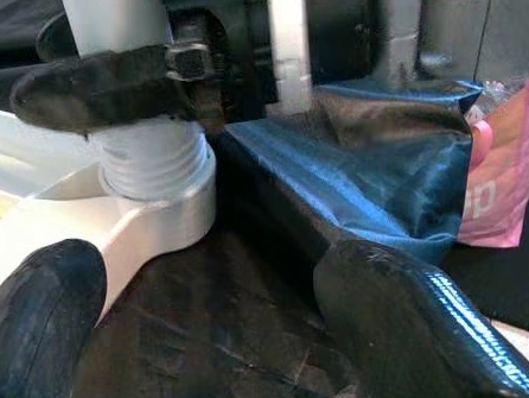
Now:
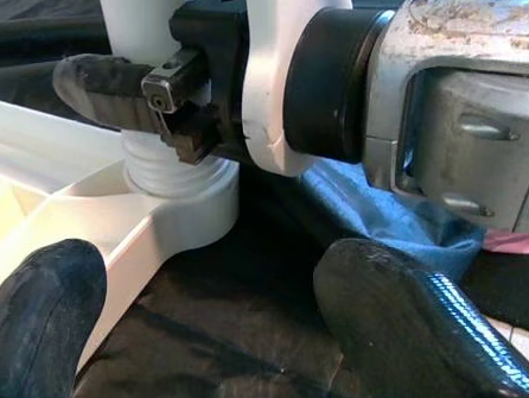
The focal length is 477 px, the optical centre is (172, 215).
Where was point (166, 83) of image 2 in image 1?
moved
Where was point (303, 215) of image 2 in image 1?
[273, 214]
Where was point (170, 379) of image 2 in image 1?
[142, 378]
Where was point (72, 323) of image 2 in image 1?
on the gripper
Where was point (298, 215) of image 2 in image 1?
[268, 214]
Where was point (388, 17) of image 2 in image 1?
moved
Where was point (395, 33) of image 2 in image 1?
moved
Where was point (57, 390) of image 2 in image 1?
on the gripper
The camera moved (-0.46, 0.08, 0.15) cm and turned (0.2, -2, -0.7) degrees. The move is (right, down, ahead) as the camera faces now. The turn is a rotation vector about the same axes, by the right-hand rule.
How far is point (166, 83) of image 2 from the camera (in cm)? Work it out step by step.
In image 1: it moved, so can't triangulate
Estimated depth: about 13.6 cm
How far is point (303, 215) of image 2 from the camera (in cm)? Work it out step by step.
In image 1: (273, 214)
Lens distortion: small
Corrected for the turn = (273, 214) rotated by (-0.2, 2, 0.7) degrees = (291, 217)
Parallax in x = 291 - 303 = -12 px
Pixels from centre = 291 - 172 = 119 px
Depth = (focal length * move right - pixels from centre * move ahead) / parallax = (477 * (-0.46) - 119 * 0.15) / (-12) = (-219.42 - 17.85) / (-12) = -237.27 / (-12) = 19.8 cm
